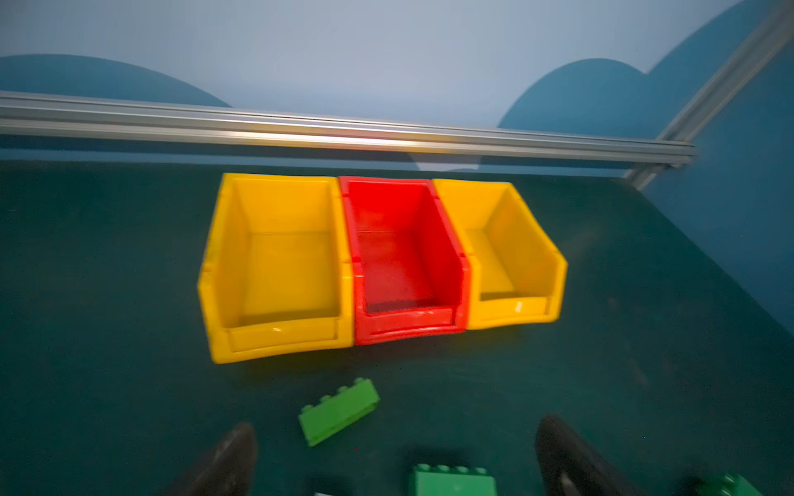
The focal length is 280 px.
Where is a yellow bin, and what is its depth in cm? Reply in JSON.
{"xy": [277, 271], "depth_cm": 31.8}
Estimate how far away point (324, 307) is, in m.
0.302
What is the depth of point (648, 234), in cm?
50.8
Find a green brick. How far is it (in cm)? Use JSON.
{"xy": [324, 419], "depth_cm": 22.0}
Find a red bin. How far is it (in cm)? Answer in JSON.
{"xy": [412, 276], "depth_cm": 34.6}
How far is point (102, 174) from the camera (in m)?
0.357
